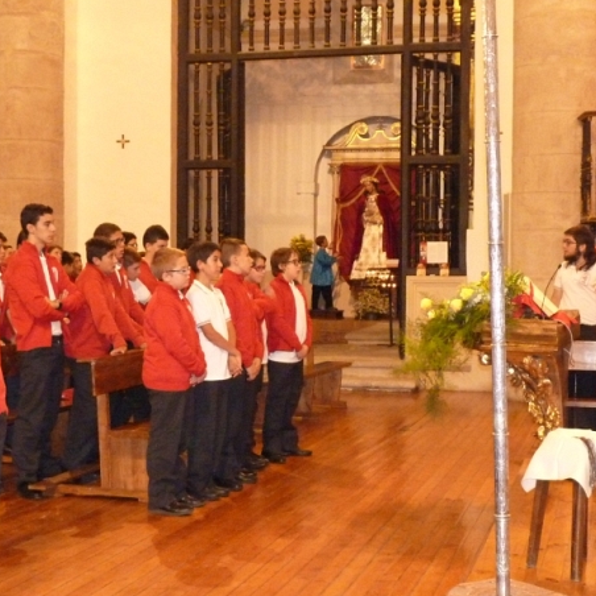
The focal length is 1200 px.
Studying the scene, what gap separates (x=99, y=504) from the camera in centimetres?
719

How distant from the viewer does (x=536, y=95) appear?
11.2 meters

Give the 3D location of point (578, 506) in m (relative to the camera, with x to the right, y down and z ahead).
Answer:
(1.22, 0.91, 5.26)

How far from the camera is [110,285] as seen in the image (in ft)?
25.9

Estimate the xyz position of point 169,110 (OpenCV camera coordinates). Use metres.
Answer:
(-1.44, -2.11, 13.50)

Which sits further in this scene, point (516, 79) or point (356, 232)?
point (356, 232)

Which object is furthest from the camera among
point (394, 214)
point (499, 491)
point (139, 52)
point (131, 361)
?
point (394, 214)

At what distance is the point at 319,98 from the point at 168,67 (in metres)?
5.53

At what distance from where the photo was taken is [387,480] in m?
7.86

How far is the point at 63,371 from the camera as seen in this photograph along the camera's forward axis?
26.5ft

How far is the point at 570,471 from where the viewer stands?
519cm

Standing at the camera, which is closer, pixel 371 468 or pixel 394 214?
pixel 371 468

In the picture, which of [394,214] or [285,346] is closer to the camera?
[285,346]

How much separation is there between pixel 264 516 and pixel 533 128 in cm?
573

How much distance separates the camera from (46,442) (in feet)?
25.5

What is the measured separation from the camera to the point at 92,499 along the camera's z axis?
24.1 feet

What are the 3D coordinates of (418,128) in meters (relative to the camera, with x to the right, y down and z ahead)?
(1.33, -1.86, 13.26)

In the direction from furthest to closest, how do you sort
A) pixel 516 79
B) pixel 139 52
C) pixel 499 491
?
1. pixel 139 52
2. pixel 516 79
3. pixel 499 491

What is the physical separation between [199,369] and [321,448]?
242 cm

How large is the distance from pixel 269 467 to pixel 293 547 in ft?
7.29

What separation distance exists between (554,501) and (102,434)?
2770mm

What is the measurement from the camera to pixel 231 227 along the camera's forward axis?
13.7 meters

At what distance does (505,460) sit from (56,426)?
5.97 m
